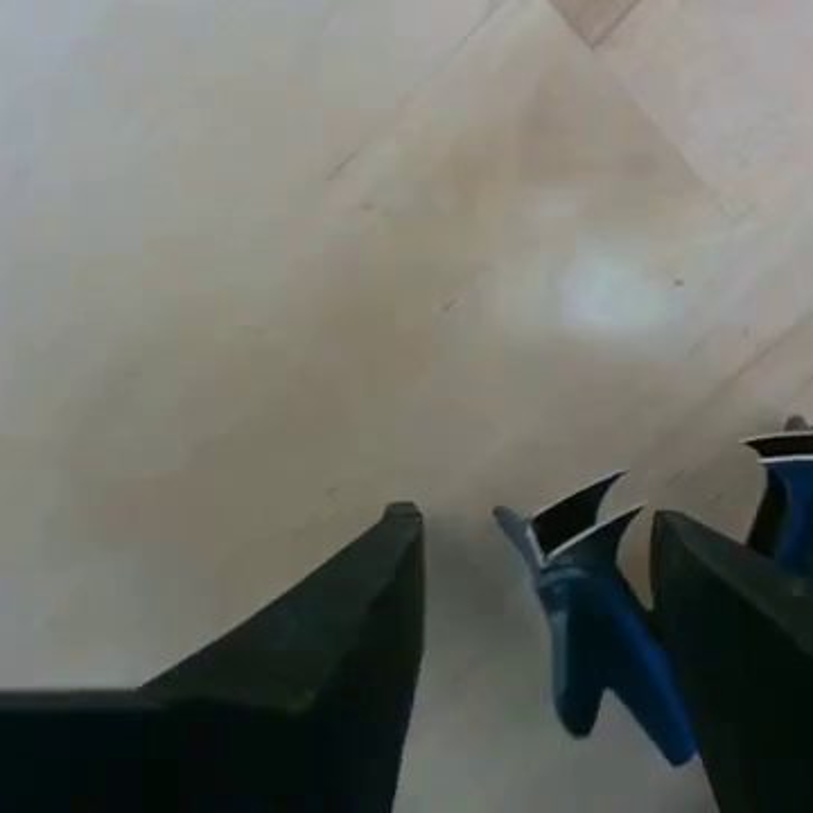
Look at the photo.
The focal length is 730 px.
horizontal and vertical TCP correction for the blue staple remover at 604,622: Right: 0.9 centimeters / down: 1.1 centimeters
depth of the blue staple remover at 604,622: 10.9 centimeters
